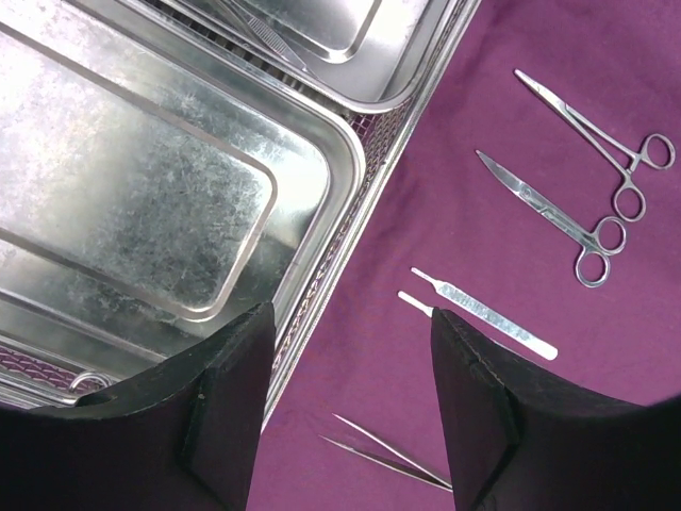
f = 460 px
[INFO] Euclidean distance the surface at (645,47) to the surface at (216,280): 32.9 centimeters.
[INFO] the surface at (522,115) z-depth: 29.7 centimeters.
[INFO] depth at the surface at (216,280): 26.0 centimeters.
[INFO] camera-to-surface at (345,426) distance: 28.6 centimeters.
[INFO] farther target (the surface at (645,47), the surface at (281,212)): The surface at (645,47).
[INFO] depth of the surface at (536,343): 31.3 centimeters.
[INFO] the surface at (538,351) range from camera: 31.4 centimeters.
